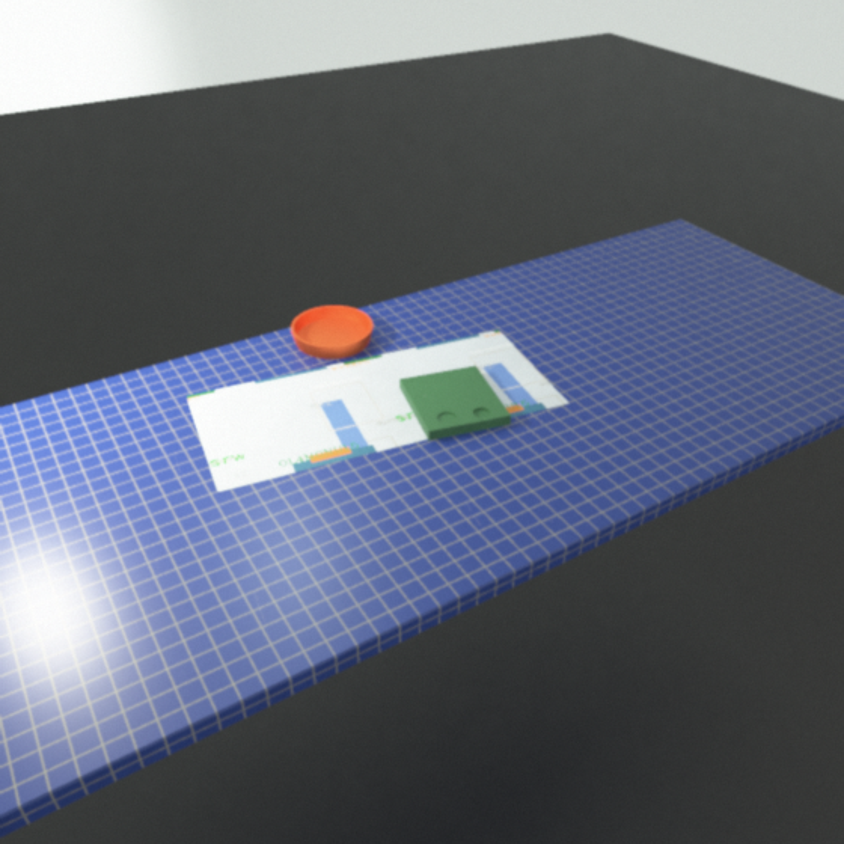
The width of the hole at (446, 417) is 2.7 centimetres.
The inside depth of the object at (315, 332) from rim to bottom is 1.9 centimetres.
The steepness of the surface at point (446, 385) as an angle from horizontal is 0°.
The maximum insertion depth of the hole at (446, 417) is 0.3 centimetres.
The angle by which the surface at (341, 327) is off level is 0°.
